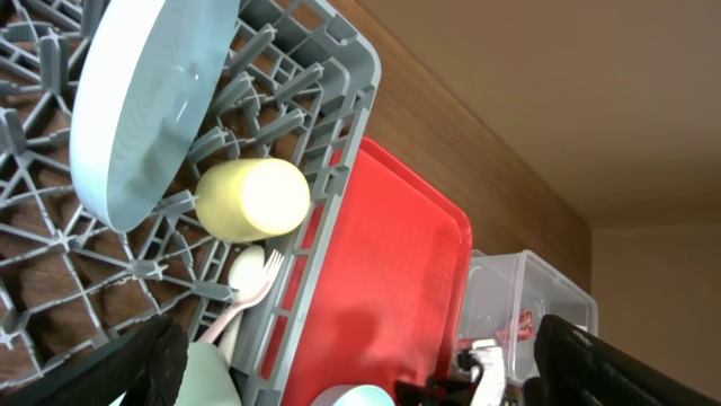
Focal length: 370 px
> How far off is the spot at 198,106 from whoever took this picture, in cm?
29.6
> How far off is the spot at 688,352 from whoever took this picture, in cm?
75.1
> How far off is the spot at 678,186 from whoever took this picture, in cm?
71.3
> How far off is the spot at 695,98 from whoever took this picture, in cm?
51.3
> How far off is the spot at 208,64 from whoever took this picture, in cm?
27.4
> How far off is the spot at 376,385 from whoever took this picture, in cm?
45.2
